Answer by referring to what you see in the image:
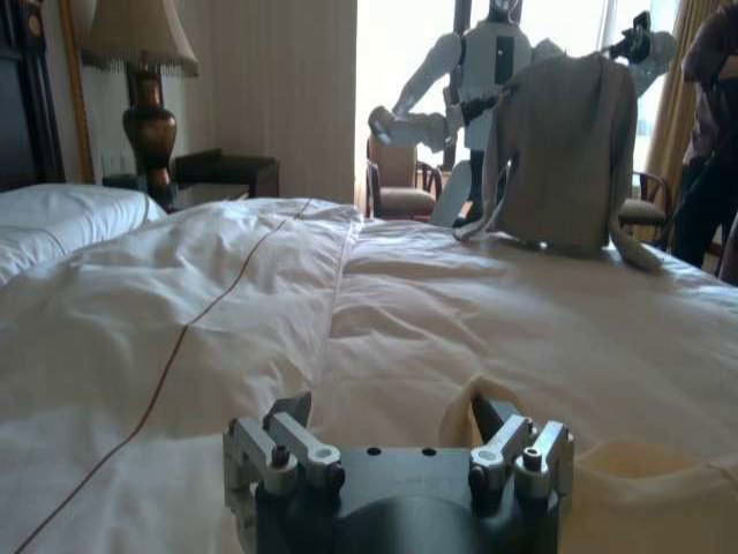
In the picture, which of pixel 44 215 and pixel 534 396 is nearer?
pixel 534 396

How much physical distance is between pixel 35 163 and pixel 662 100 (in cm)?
509.4

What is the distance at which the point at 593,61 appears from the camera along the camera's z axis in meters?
1.103

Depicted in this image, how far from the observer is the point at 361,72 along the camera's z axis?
10.366 ft

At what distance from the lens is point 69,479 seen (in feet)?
1.030

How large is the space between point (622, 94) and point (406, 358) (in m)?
1.004

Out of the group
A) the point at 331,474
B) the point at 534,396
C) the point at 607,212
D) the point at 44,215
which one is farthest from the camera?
the point at 607,212

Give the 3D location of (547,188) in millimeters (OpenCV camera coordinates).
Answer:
(539, -216, 1172)

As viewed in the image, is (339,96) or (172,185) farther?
(339,96)

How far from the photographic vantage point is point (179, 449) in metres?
0.344

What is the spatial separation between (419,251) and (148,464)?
2.784 feet

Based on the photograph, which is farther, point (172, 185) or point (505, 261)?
point (172, 185)

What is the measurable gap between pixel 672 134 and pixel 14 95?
501.0 cm

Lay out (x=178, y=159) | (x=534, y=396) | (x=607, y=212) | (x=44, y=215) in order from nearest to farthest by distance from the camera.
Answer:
(x=534, y=396) → (x=44, y=215) → (x=607, y=212) → (x=178, y=159)

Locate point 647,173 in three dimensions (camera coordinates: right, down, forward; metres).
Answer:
(2.960, -0.869, 4.051)

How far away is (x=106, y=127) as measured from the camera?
1681mm

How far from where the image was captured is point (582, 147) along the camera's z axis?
115.6 centimetres

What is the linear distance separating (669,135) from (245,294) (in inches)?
187.21

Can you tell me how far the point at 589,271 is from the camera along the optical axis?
39.80 inches

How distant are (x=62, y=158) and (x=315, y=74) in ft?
6.459

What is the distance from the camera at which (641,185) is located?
147.18 inches

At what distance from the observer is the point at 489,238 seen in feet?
4.337

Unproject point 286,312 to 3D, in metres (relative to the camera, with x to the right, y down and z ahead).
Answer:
(-0.137, 0.037, 0.579)
